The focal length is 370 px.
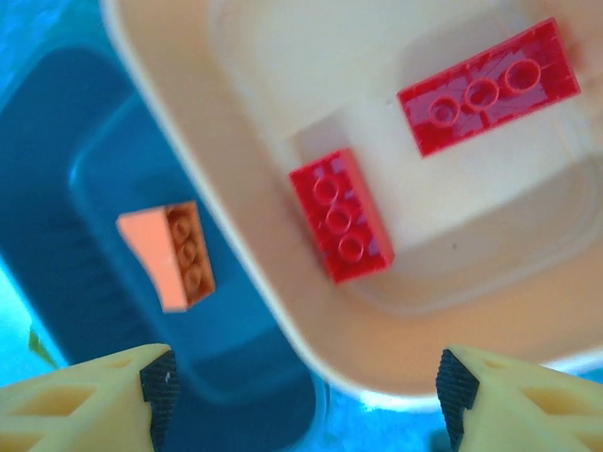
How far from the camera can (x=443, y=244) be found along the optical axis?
0.194 metres

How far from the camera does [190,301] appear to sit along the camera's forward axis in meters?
0.230

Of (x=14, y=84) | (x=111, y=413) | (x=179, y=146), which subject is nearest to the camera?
(x=111, y=413)

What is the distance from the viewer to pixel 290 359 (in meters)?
0.248

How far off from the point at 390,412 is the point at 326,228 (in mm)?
134

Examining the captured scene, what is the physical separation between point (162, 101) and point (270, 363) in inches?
7.17

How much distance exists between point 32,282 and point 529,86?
29.7 centimetres

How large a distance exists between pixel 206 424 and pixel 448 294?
18.8 centimetres

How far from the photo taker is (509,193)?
0.178 metres

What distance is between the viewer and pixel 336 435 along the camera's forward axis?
0.832 ft

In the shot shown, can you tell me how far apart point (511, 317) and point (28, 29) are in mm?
359

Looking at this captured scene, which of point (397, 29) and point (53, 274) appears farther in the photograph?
point (53, 274)

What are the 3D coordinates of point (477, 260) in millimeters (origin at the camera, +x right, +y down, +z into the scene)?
(89, 19, 190)

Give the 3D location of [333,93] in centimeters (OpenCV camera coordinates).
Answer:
(1.5, -6.9, 19.6)

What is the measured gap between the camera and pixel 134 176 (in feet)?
0.851

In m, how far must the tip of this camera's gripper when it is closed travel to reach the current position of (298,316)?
0.072

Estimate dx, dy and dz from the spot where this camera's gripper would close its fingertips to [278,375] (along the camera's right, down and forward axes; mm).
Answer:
(-19, 70, 161)

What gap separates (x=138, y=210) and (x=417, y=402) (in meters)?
0.218

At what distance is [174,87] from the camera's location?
170 mm

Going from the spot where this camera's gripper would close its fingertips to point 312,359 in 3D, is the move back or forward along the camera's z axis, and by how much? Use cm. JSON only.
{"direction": "forward", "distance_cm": 6.8}

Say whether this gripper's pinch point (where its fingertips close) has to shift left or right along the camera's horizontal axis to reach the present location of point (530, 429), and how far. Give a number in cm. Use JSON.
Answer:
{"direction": "right", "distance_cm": 3.5}

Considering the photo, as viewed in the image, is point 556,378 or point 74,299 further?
point 74,299

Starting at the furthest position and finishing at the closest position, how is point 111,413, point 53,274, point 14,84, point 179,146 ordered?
1. point 53,274
2. point 14,84
3. point 179,146
4. point 111,413

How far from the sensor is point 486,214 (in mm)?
184

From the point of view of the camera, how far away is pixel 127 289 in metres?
0.279

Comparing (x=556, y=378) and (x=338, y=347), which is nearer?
(x=556, y=378)

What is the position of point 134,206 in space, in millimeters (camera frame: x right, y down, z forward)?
(-124, -12, 266)
